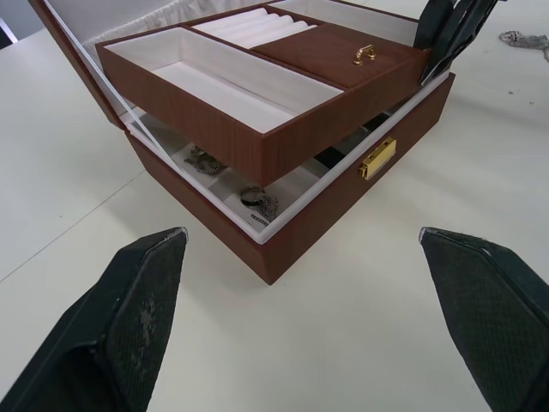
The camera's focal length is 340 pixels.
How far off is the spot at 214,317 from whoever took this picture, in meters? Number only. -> 0.234
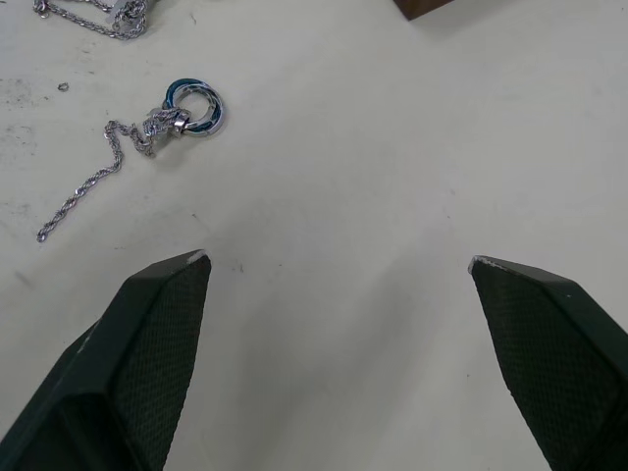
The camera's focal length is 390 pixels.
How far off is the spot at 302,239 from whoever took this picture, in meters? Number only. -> 0.139
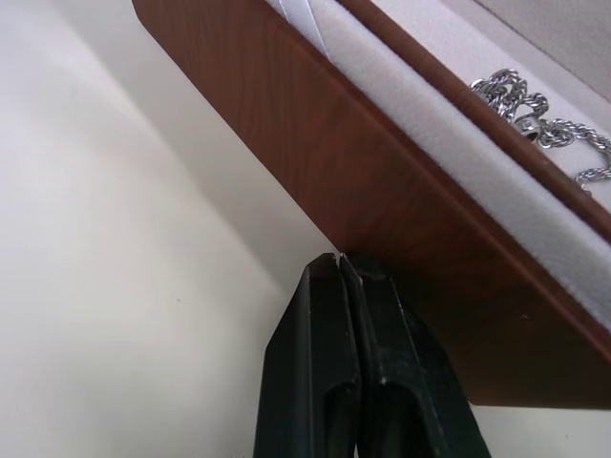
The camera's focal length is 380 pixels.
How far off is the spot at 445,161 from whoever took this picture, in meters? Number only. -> 0.060
